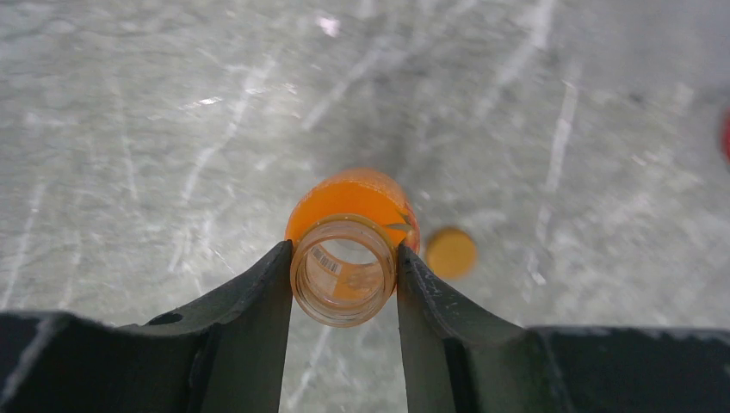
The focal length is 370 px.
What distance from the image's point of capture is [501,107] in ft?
0.89

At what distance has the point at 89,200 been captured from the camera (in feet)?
0.86

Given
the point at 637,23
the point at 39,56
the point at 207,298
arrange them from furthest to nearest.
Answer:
the point at 637,23, the point at 39,56, the point at 207,298

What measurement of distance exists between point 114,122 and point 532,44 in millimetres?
293

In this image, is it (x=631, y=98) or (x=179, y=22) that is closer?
(x=179, y=22)

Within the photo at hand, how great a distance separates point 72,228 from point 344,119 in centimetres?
21.3

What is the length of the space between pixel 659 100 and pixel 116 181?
0.41m

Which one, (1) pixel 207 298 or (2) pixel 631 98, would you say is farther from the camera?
(2) pixel 631 98

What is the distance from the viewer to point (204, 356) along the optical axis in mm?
62

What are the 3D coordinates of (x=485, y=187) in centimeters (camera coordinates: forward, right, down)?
(28.7, 9.4, -1.7)

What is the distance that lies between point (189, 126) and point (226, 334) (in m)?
0.22

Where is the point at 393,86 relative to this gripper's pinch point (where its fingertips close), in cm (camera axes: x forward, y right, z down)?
(10.9, 2.7, -10.3)

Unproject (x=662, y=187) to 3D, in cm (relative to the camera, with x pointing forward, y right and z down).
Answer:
(30.1, 24.4, -1.8)

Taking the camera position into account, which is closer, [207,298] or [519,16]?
[207,298]

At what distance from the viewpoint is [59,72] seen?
0.24 metres

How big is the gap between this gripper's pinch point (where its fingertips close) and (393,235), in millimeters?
20

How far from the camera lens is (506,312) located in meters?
0.32

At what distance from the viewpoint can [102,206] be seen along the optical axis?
26.4 cm

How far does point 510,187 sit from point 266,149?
0.613ft

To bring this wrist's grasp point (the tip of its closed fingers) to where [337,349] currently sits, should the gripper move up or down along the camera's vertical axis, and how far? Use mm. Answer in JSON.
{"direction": "down", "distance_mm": 103}

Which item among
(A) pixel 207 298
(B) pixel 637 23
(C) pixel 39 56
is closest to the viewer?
(A) pixel 207 298

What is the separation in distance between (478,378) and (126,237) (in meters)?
0.29

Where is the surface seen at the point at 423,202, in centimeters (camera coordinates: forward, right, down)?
(28.6, 4.5, -0.5)

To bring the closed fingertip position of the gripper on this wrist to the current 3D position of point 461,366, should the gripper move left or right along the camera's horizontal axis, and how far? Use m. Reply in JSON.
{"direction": "right", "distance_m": 0.021}

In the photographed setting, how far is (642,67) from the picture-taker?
27.1cm

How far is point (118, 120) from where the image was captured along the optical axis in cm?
24.9

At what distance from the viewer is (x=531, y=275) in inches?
12.35
